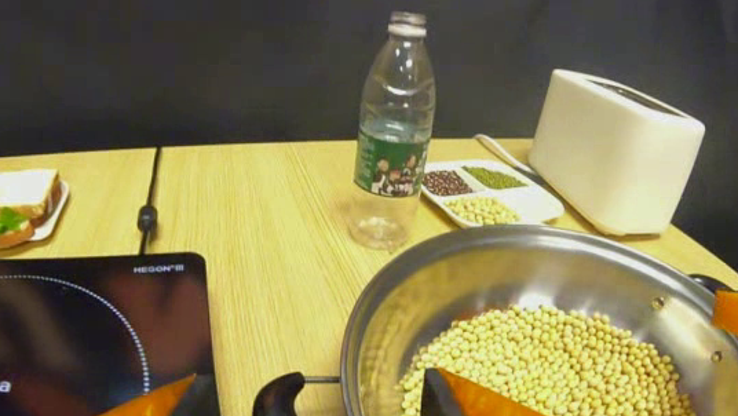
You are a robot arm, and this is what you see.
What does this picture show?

A light wooden tabletop holds a metal pan of pale yellow beans, a clear bottle with a green label, a divided white dish of beans, a white toaster, a black cooktop and part of a sandwich on a plate.

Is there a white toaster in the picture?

Yes, there is.

depth from camera for the pot at (569,295)

I'd estimate 12.3 in.

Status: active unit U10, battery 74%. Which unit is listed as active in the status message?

The active unit is U10.

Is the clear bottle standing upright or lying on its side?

The clear bottle is standing upright.

How far apart, point to point, are the spot at pixel (643,194) and the spot at pixel (48,102)?

Estimated: 31.2 in.

